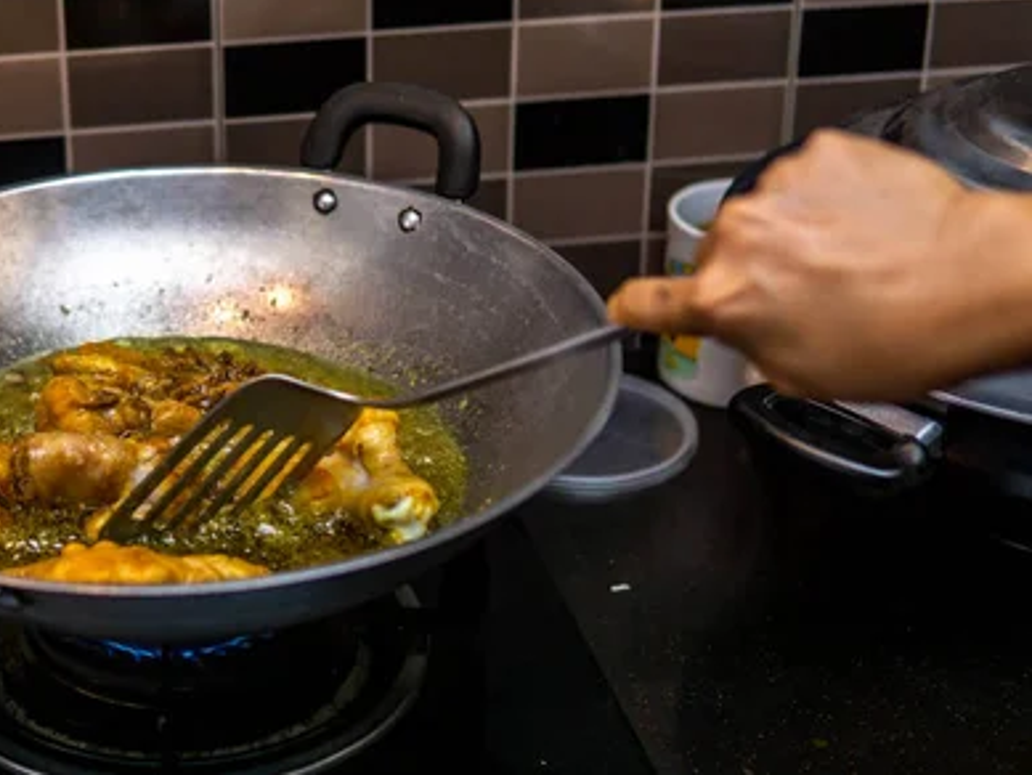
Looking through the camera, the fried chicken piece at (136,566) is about 1.154 meters away.
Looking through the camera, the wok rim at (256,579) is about 1.067 meters away.
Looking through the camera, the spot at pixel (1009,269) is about 0.987 meters away.
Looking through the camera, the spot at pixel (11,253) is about 1.415 meters away.
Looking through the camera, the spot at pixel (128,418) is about 1.322 meters away.
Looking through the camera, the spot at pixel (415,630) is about 1.243 meters away.
